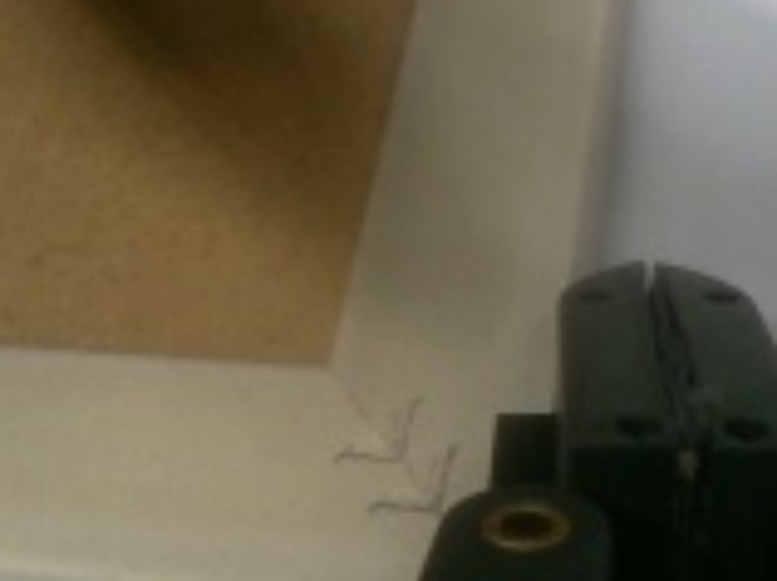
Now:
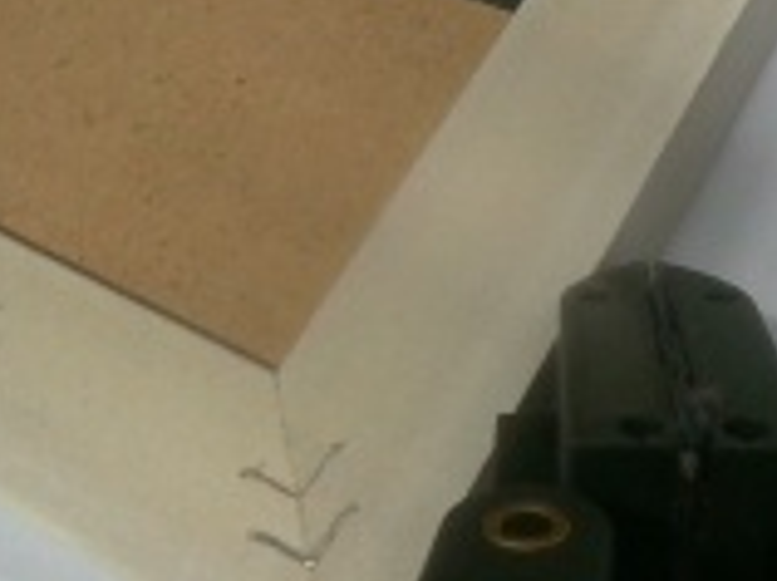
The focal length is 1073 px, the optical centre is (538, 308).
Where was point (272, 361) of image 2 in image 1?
moved
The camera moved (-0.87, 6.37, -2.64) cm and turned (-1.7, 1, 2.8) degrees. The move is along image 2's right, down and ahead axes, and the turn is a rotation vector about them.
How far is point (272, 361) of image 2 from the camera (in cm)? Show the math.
Same point in image 1: it moved, so can't triangulate
Depth by eye ≈ 11.2 cm
